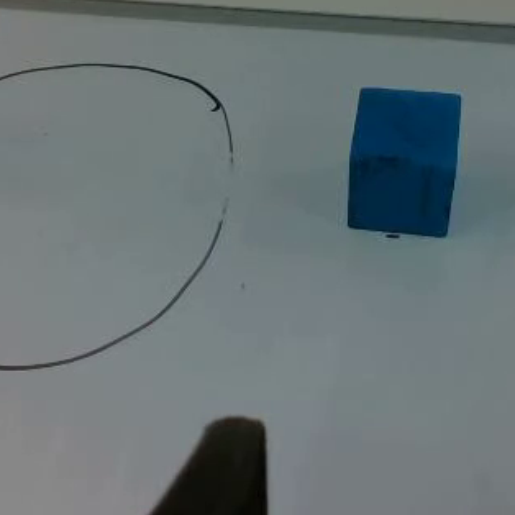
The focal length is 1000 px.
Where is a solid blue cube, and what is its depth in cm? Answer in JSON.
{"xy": [405, 132], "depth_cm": 46.0}
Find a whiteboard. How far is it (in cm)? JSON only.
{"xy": [71, 202], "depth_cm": 51.1}
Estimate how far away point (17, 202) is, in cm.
51.3
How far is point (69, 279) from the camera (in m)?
0.48
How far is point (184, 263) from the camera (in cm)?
48.1
